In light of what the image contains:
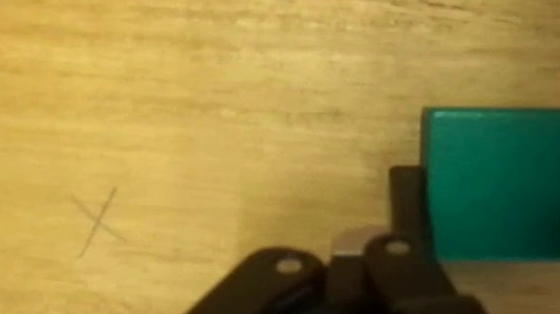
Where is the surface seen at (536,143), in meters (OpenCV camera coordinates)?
(0.052, -0.003, 0.143)

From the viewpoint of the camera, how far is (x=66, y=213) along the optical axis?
0.19m

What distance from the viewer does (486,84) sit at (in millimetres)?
167

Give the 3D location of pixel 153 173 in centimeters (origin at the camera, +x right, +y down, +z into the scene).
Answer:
(-3.0, 0.4, 18.3)

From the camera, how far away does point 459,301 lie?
102mm

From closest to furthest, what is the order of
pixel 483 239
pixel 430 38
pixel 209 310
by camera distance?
1. pixel 209 310
2. pixel 483 239
3. pixel 430 38

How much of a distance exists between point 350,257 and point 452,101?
0.183 ft

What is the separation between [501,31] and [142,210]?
9.7 cm

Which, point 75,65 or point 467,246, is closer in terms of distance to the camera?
point 467,246

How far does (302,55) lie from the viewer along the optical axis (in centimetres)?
17.4

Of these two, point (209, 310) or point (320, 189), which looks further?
point (320, 189)

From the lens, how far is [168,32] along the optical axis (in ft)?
0.59

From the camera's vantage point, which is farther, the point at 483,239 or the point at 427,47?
the point at 427,47

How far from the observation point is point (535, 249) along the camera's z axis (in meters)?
0.14

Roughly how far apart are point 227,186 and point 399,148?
43mm

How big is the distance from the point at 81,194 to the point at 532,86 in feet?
0.37

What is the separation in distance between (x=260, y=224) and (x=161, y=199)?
0.03 metres

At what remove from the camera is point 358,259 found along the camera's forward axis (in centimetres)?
13.1

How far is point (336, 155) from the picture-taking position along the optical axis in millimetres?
175

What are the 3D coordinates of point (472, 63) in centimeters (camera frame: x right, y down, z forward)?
(4.5, -2.2, 16.7)

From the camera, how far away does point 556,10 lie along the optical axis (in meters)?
0.16

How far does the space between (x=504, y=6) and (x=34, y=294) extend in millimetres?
135

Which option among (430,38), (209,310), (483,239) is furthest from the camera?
(430,38)
